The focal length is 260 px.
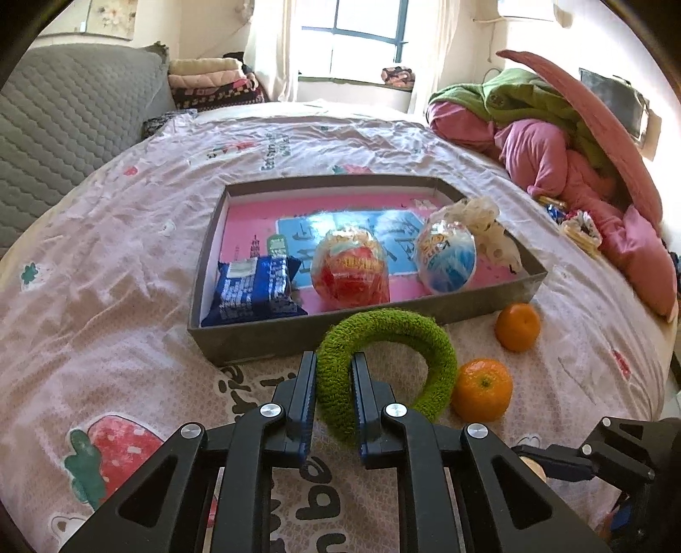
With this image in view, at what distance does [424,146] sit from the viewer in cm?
58.2

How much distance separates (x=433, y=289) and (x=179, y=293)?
0.21 m

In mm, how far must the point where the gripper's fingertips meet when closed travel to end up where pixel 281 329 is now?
38

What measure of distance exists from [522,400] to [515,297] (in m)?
0.10

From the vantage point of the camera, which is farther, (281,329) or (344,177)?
(344,177)

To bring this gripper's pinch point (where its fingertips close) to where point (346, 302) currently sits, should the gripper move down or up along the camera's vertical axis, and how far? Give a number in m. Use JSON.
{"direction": "up", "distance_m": 0.028}

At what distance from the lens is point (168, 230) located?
244mm

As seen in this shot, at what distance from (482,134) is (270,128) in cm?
71.5

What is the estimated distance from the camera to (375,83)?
2168 mm

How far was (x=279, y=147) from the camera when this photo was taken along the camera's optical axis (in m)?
0.48

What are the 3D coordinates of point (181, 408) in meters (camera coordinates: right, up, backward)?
(-0.091, -0.068, -0.124)

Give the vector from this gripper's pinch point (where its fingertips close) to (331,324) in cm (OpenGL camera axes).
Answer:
(-0.3, 1.6, -2.3)

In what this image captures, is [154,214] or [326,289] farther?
[154,214]

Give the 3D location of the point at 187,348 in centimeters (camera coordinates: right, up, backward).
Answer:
(-10.3, -3.9, -15.7)

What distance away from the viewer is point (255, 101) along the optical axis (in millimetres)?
1407

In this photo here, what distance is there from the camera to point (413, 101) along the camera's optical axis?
2.31m

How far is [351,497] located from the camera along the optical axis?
0.10 meters

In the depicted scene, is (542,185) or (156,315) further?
(542,185)

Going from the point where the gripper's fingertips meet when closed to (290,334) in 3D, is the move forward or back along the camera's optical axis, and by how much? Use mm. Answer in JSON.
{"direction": "forward", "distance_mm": 21}

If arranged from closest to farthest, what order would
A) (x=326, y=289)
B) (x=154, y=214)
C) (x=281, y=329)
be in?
(x=281, y=329) < (x=326, y=289) < (x=154, y=214)

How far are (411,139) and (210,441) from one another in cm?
76.0

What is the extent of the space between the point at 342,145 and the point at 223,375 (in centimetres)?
54.1

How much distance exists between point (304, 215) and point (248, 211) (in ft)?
0.23

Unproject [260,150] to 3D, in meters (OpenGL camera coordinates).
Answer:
(-0.151, 0.281, -0.454)

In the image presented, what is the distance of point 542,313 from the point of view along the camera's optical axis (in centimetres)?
20.1

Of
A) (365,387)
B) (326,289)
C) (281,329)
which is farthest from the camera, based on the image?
(326,289)

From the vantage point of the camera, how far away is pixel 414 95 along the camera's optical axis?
2.25 metres
